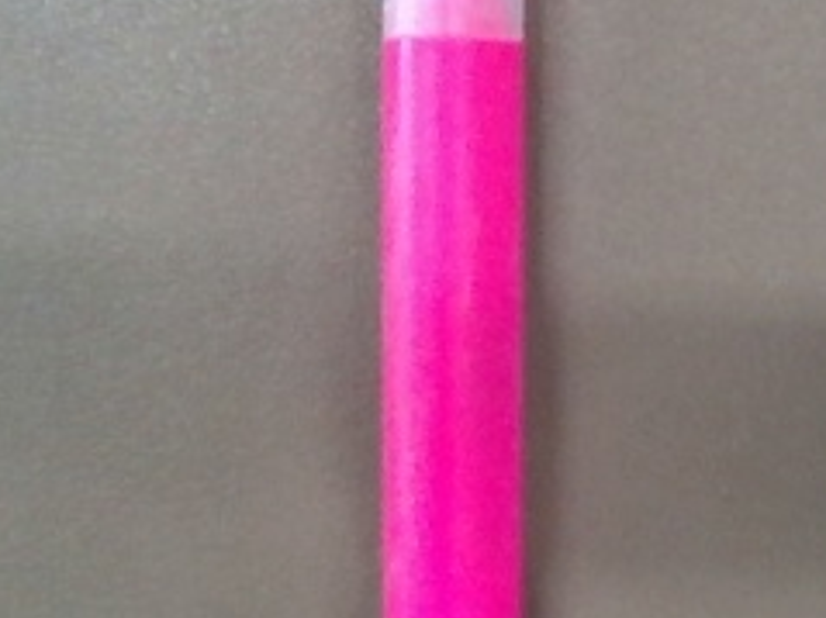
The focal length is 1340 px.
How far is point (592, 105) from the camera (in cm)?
14.9
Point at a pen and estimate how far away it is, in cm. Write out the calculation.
Position in the image: (454, 295)
Opposite edges: (381, 298), (523, 298)
Apparent size = 523 − 381 = 142 px
Real size ≈ 1.5 cm
Distance from the camera = focal length × real size ÷ apparent size = 1340 × 1.5 ÷ 142 = 14.2 cm
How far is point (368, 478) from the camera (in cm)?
15.6
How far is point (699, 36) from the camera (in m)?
0.15
